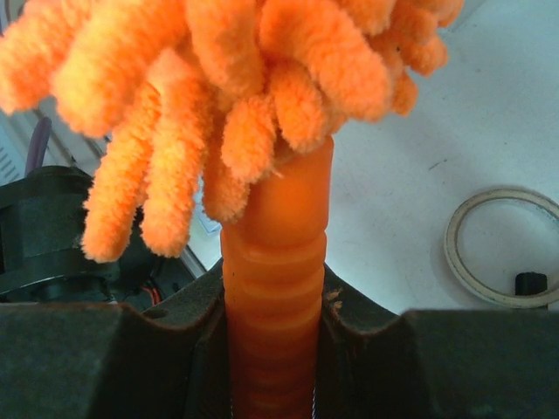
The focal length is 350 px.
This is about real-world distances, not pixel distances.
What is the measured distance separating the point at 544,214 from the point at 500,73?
12.8cm

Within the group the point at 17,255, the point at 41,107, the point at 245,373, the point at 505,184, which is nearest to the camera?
the point at 245,373

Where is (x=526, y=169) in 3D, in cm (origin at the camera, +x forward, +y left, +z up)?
(28.2, -20.4, 3.6)

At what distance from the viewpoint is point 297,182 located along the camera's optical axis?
6.8 cm

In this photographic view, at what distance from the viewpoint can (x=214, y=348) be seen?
7.0 cm

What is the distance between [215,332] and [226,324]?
0.59 inches

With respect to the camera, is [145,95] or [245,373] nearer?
[145,95]

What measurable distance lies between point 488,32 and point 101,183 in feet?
1.21

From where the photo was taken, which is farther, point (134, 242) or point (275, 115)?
point (134, 242)

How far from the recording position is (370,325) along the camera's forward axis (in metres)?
0.07

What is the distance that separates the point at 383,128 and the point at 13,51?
0.30 m

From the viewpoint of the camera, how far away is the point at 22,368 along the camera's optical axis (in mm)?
31

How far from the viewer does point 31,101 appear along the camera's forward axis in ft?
0.17

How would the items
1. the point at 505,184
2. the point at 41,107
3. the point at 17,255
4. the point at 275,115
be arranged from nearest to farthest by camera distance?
the point at 275,115 < the point at 17,255 < the point at 505,184 < the point at 41,107

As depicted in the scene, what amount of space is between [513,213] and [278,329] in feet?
0.90

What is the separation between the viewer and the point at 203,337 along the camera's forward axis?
2.52 inches

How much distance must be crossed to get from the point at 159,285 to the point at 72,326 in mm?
309

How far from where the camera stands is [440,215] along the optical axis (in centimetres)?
28.9

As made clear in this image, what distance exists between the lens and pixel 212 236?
32.7 centimetres

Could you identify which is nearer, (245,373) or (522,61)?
(245,373)

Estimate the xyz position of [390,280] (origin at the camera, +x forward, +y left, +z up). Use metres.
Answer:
(0.288, -0.094, -0.056)

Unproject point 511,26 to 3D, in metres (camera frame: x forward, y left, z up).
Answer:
(0.307, -0.208, 0.167)

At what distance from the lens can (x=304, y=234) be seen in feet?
0.24
